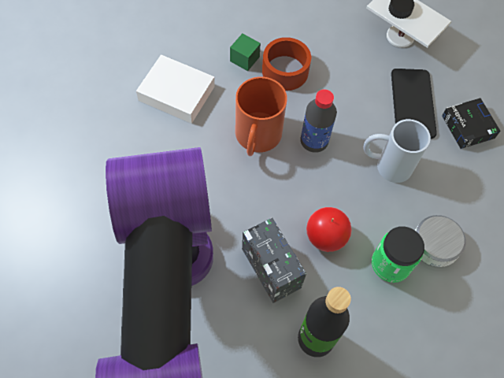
how far away is point <355, 189> from the camera in this shot
Round it.
Answer: 111 centimetres
Is point <360, 317> nearer to the camera than point <127, 227>, or the other way round?
Answer: Point <127, 227>
Does the box seen at <470, 123> fall at a range of less than 240 centimetres from the camera?
Answer: Yes
What's the camera depth reading for point <250, 102>? Round it.
Answer: 114 centimetres
What's the distance to the bottle seen at <318, 122> from the camera position? Round it.
Answer: 105 centimetres
how far the box seen at <470, 123> from the bottle seen at <318, 122>
Round it.
Answer: 31 centimetres
